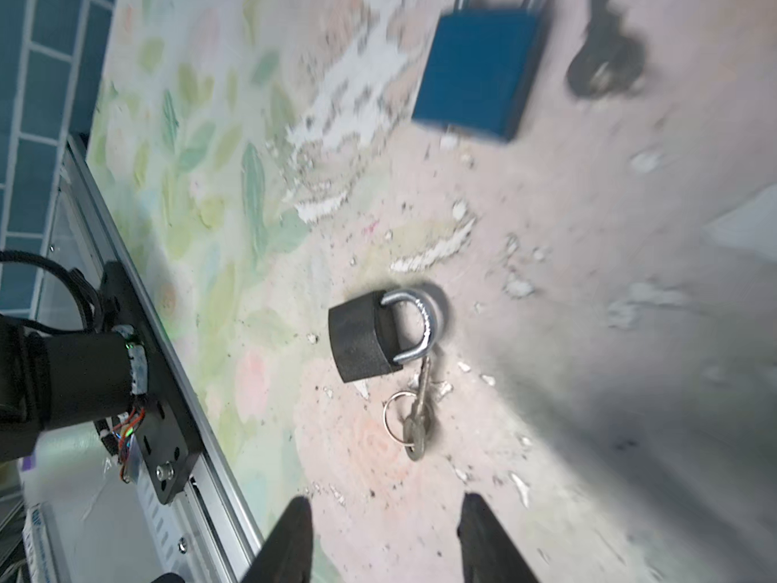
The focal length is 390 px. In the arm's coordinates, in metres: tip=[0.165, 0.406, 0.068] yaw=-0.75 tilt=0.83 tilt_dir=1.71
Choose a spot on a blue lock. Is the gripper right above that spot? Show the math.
Blue lock: at (486, 45)
Spot straight below the gripper: (481, 445)
Offset right in the picture: about 0.011 m
Offset up in the picture: about 0.124 m
Picture right, in the arm's axes = (cos(yaw), sin(yaw)) = (cos(-0.75), sin(-0.75)) = (0.732, -0.682)
Picture up, in the arm's axes = (-sin(yaw), cos(yaw)) = (0.682, 0.732)
Move = offset right * picture right + offset up * picture up = 0.011 * (0.732, -0.682) + 0.124 * (0.682, 0.732) = (0.093, 0.083) m
Goal = tip + move = (0.165, 0.406) + (0.093, 0.083) = (0.258, 0.489) m
Distance to move = sqrt(0.093^2 + 0.083^2) = 0.125 m
Lined up (within 0.02 m)? 0.125 >= 0.02, so no
